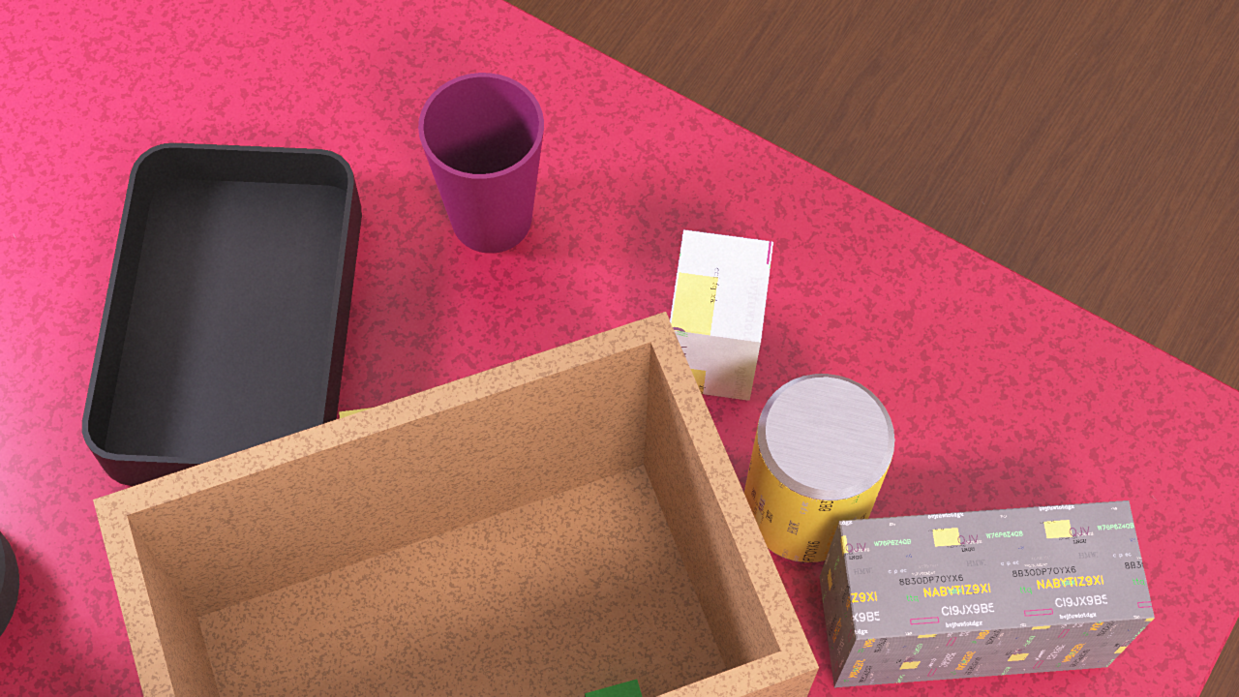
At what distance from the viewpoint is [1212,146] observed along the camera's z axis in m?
2.07

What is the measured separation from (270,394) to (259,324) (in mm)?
48

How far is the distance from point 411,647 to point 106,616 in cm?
17.7

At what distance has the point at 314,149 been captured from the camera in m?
1.10

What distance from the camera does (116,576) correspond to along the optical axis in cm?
83.9

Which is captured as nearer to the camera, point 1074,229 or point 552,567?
point 552,567

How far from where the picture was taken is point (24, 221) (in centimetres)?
111.8

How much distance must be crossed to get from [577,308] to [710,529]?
9.33 inches

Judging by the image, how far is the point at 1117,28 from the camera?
214.2 centimetres

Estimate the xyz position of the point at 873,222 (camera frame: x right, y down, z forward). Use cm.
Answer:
(16.3, -8.1, 112.4)

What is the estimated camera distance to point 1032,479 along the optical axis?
1048 millimetres

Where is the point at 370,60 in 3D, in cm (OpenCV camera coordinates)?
(-16.7, -19.3, 117.5)

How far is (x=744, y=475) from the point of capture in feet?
3.44

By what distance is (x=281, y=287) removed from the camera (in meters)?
1.10

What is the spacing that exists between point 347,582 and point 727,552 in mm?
253

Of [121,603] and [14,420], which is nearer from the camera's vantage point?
[121,603]

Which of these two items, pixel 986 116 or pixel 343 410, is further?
pixel 986 116
